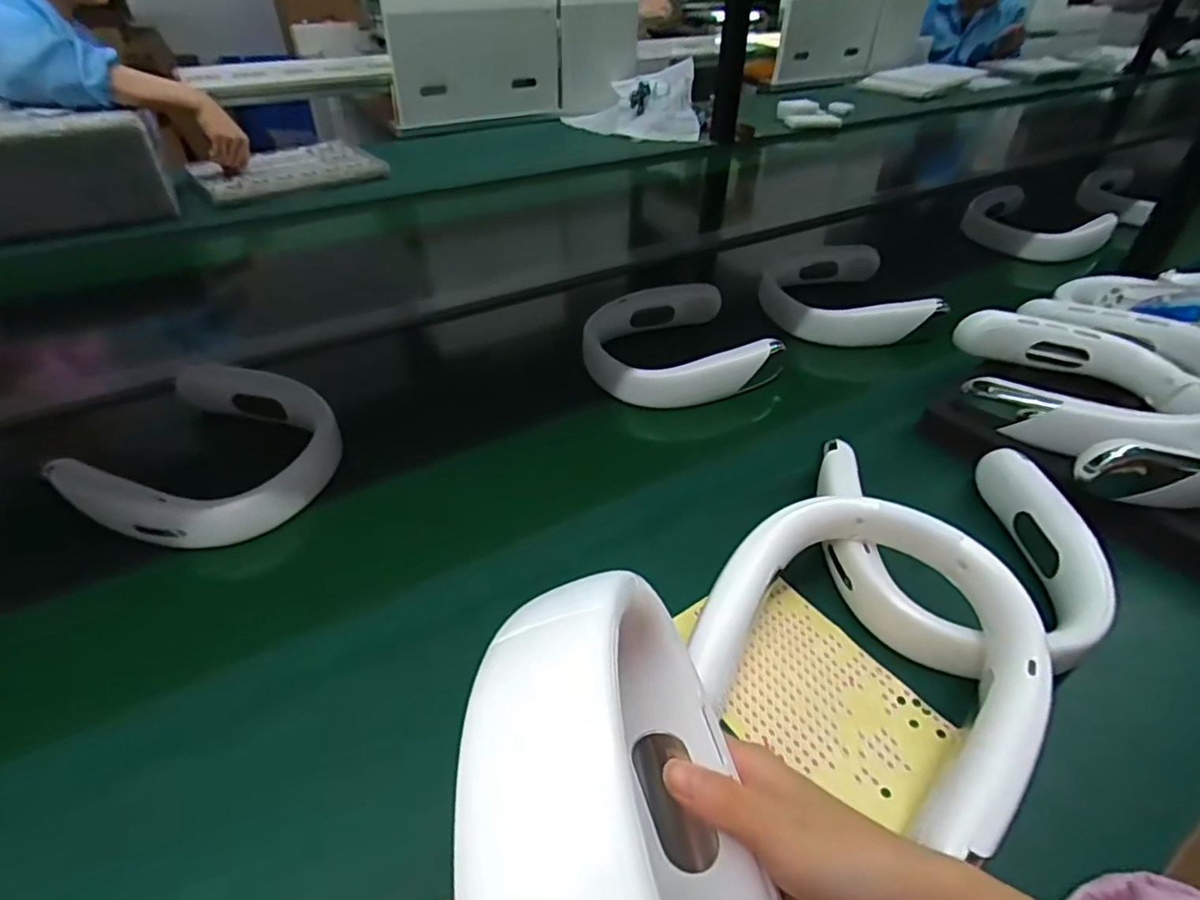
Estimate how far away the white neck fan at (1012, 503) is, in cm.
46.4
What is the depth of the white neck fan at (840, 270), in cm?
82.7
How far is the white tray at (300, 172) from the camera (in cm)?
120.6
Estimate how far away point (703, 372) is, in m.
0.684
